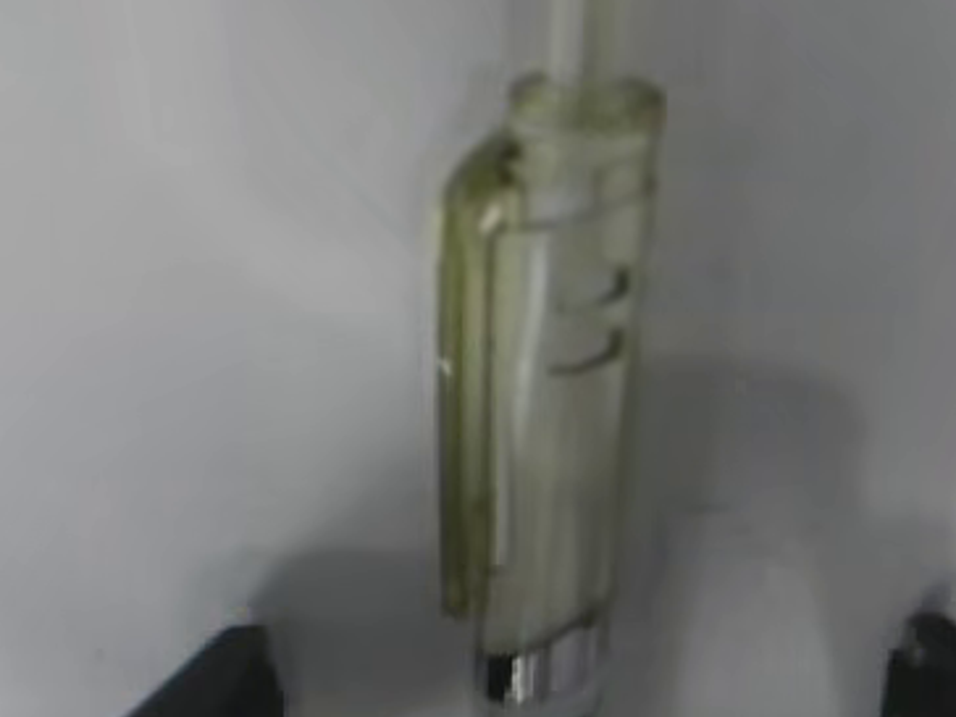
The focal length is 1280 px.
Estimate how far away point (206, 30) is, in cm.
9.3
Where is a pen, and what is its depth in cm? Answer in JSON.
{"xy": [550, 200], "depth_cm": 8.9}
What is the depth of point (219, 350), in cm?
10.6
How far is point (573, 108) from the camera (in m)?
0.087
